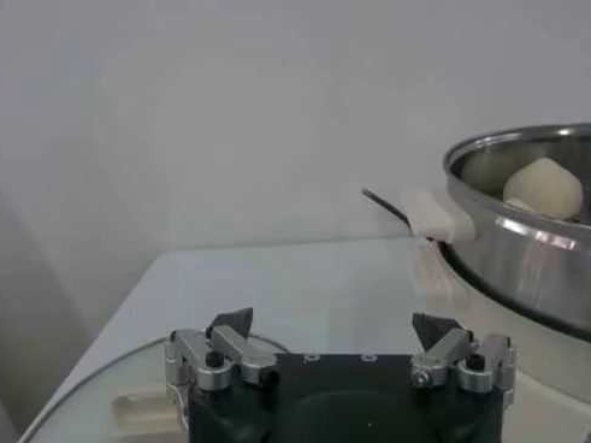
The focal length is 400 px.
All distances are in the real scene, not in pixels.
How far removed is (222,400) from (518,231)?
0.209m

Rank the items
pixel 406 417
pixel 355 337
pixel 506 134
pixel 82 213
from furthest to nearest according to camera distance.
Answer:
pixel 82 213 → pixel 355 337 → pixel 506 134 → pixel 406 417

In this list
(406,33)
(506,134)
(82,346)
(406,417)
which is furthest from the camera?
(82,346)

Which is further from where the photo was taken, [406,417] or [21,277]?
[21,277]

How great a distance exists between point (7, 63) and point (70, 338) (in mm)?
519

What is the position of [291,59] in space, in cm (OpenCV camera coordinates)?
(-0.5, -24.1, 59.2)

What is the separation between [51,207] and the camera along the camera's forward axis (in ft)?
2.300

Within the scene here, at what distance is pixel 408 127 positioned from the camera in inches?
24.56

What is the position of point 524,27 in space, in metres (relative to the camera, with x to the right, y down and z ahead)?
(0.326, -0.277, 0.546)

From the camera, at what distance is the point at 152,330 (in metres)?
0.530

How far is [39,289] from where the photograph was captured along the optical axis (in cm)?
77.1

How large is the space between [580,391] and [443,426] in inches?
7.90

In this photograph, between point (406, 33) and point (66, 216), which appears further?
point (66, 216)

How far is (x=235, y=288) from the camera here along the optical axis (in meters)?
0.603

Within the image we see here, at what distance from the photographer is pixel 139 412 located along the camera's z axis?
35.3 cm

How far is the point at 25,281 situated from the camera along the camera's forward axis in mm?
764

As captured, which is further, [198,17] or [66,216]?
[66,216]

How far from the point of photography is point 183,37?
0.587 meters

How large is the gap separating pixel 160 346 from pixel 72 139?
379 mm

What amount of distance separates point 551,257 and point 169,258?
614 millimetres

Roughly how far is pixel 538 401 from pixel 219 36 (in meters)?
0.581

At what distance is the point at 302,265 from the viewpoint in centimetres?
64.3

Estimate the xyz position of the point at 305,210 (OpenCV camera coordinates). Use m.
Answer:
(0.018, -0.020, 0.689)
